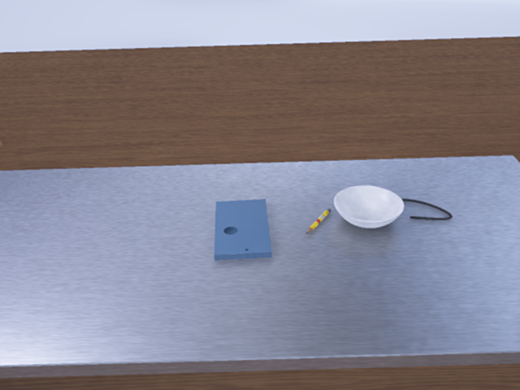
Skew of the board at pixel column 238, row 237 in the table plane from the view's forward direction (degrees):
2
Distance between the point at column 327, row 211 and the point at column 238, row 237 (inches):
8.7
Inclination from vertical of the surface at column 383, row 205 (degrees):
48
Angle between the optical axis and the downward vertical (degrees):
59
